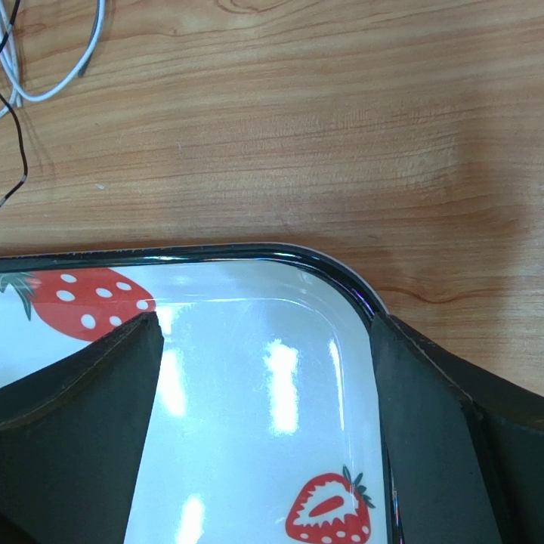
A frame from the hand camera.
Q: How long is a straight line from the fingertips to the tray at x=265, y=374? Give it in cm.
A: 4.6 cm
